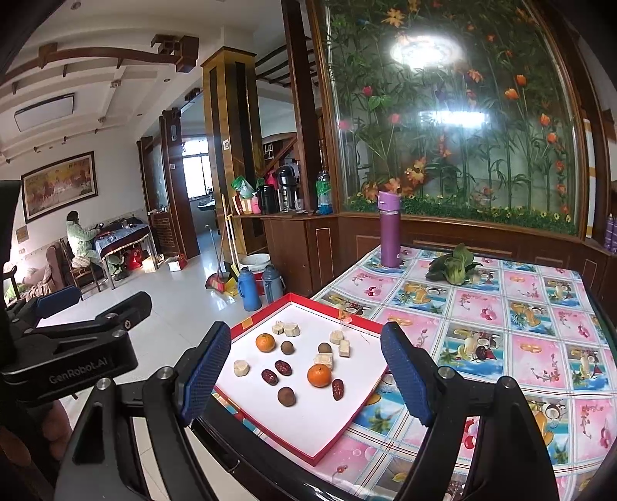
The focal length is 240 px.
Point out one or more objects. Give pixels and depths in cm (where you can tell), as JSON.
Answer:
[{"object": "red-rimmed tray", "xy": [308, 421], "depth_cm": 25.1}, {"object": "desk", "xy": [540, 308]}]

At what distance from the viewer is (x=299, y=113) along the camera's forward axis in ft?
4.99

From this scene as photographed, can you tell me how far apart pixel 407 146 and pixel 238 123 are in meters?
1.56

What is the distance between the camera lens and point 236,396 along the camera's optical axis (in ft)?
0.95

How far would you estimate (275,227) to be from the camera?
6.027ft

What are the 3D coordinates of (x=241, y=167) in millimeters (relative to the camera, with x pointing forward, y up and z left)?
(2078, 888, 607)

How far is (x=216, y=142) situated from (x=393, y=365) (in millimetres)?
2473

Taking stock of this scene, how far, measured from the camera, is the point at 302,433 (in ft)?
0.77

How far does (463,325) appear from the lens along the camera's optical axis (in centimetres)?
37.9

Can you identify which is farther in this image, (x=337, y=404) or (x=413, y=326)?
(x=413, y=326)

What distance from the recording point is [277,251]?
1.93 metres

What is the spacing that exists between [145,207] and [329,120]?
435.2 cm

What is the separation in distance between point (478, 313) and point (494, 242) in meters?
1.01

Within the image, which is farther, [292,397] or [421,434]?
[292,397]

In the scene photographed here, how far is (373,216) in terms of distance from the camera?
1490 millimetres

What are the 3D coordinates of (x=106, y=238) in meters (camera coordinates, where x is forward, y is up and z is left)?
(2.481, 0.314, 2.821)

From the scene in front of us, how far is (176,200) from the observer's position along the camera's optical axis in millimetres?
3208

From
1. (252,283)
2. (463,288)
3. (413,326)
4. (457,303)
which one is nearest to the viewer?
(413,326)
